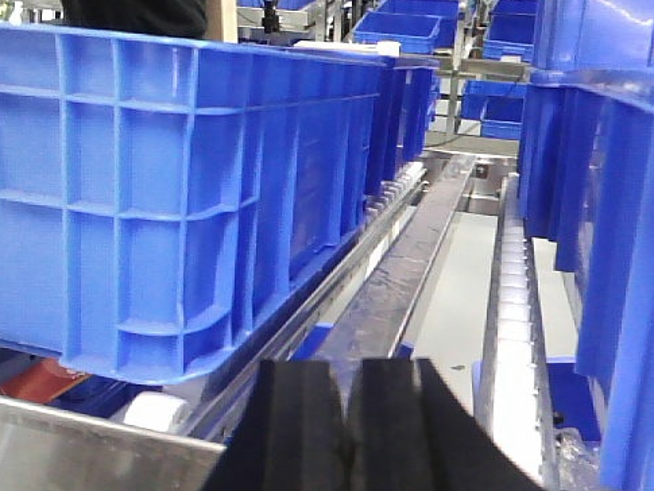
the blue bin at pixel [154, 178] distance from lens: 30.1 centimeters
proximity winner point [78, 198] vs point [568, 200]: Point [78, 198]
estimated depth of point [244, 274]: 36.8 centimeters
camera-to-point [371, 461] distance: 8.6 centimeters
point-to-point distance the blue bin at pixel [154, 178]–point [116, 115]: 3.2 centimeters
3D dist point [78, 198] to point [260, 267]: 11.9 centimeters
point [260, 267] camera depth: 39.7 centimeters
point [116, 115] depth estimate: 28.6 centimeters
